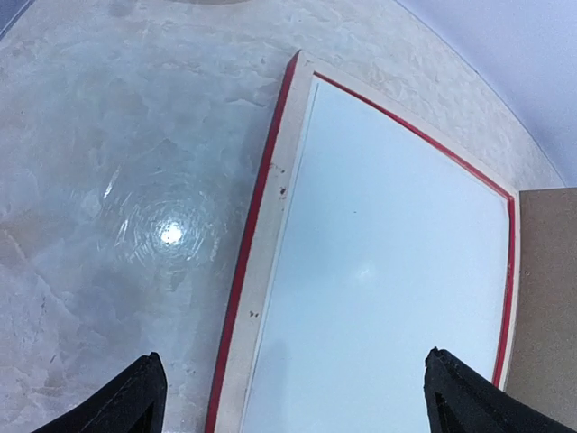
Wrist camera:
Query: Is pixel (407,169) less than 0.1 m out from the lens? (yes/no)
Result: no
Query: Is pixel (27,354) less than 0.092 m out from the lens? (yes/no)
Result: no
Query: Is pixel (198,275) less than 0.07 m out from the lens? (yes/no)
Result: no
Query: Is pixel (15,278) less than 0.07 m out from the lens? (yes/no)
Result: no
